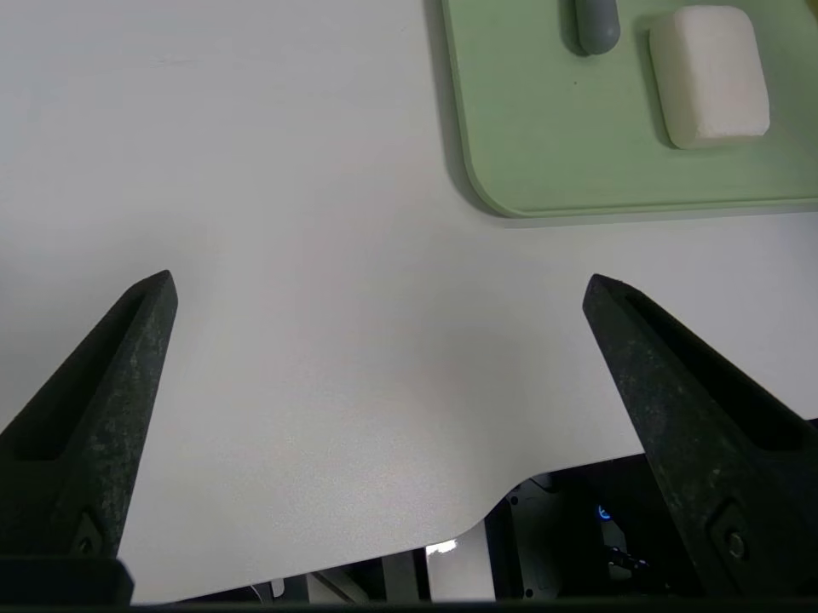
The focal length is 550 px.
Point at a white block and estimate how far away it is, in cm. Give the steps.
Location: (705, 60)
Opposite edges: (658, 86), (761, 64)
Size in the image = √((761 − 658)² + (86 − 64)²) = 105 px
Real size ≈ 6.3 cm
Depth = focal length × real size / size in the image = 550 × 6.3 / 105 = 33.0 cm
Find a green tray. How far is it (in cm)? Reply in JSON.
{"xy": [569, 151], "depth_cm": 32.9}
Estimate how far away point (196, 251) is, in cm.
27.0
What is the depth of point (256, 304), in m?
0.274
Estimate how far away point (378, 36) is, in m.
0.309
